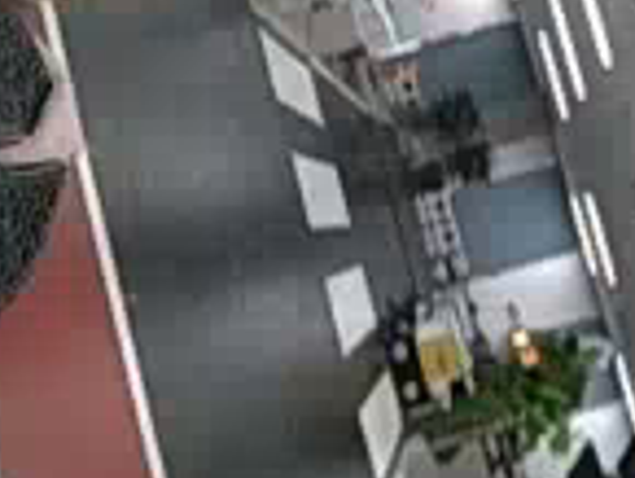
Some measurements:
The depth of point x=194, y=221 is 428 centimeters.
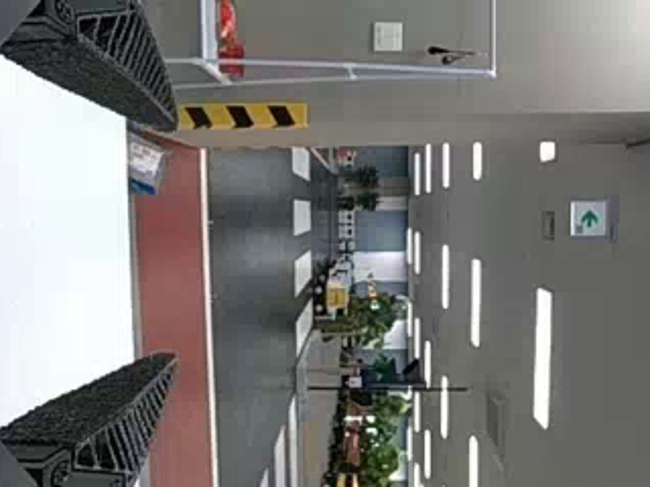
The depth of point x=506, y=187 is 493 centimeters.
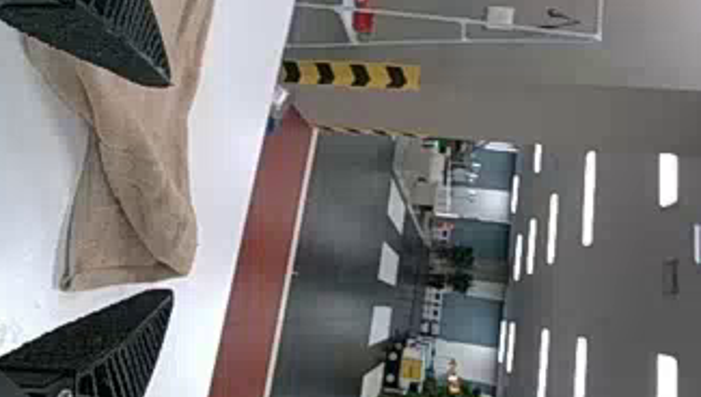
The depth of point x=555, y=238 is 829 centimeters.
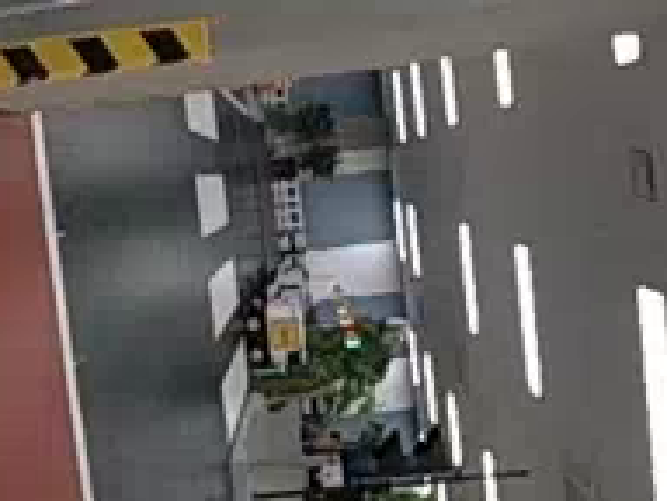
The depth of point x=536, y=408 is 664 centimeters.
